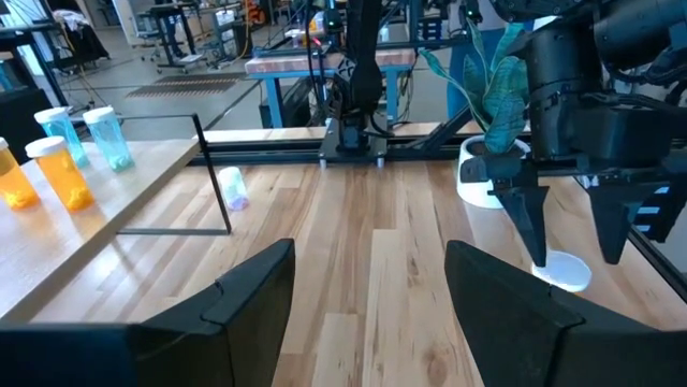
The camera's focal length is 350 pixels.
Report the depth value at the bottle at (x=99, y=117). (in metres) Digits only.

0.350

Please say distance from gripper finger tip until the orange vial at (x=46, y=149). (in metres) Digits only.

0.321

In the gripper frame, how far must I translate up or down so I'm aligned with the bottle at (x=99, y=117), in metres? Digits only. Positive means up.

0.011

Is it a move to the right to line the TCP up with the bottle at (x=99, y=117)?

no

